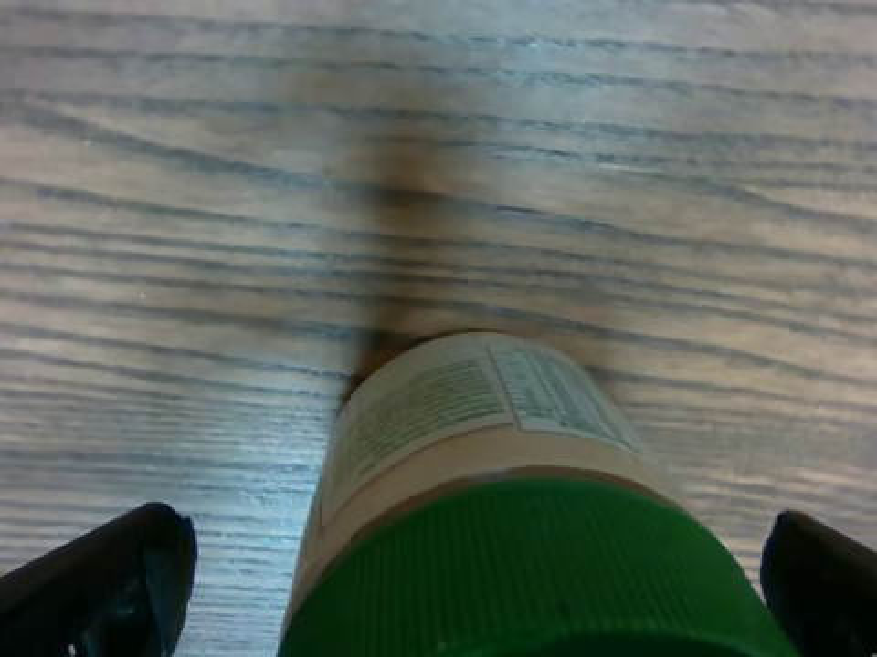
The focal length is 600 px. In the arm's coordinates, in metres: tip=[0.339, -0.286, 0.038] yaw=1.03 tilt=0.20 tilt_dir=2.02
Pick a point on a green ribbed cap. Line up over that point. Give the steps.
Green ribbed cap: at (525, 570)
Where the gripper would land: (444, 423)
Gap right in the picture ≈ 0.005 m
Gap up in the picture ≈ 0.016 m (measured in the arm's xy plane; from this camera angle, the point appears below the landing spot)
Picture right, in the arm's axes = (cos(yaw), sin(yaw)) = (cos(1.03), sin(1.03)) = (0.515, 0.857)
Picture up, in the arm's axes = (-sin(yaw), cos(yaw)) = (-0.857, 0.515)
Move = gap right × picture right + gap up × picture up = 0.005 × (0.515, 0.857) + 0.016 × (-0.857, 0.515) = (-0.011, 0.013) m
Target = tip + move = (0.339, -0.286) + (-0.011, 0.013) = (0.328, -0.273) m
Distance to move = √((-0.011)² + 0.013²) = 0.017 m
Lined up to begin with (within 0.02 m)? 0.017 < 0.02, so yes
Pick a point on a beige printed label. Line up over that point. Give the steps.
Beige printed label: at (468, 411)
Where the gripper would land: (444, 423)
Gap right in the picture ≈ 0.001 m
Gap up in the picture ≈ 0.019 m
Picture right, in the arm's axes = (cos(yaw), sin(yaw)) = (cos(1.03), sin(1.03)) = (0.515, 0.857)
Picture up, in the arm's axes = (-sin(yaw), cos(yaw)) = (-0.857, 0.515)
Move = gap right × picture right + gap up × picture up = 0.001 × (0.515, 0.857) + 0.019 × (-0.857, 0.515) = (-0.016, 0.011) m
Target = tip + move = (0.339, -0.286) + (-0.016, 0.011) = (0.323, -0.275) m
Distance to move = √((-0.016)² + 0.011²) = 0.019 m
Lined up to begin with (within 0.02 m)? 0.019 < 0.02, so yes
